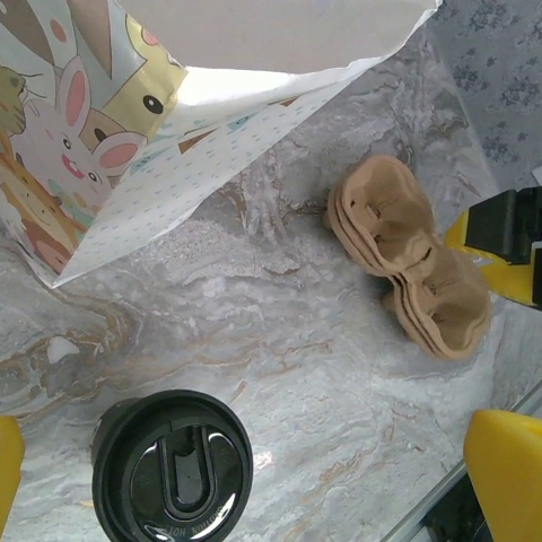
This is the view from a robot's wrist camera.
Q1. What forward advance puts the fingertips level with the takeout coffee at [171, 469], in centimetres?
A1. Looks like 9.0 centimetres.

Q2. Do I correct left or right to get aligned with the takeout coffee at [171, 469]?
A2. It's left for the takeout coffee at [171, 469].

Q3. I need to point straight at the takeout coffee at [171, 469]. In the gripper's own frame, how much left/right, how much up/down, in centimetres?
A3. You'd move 3.5 centimetres left and 11.6 centimetres down.

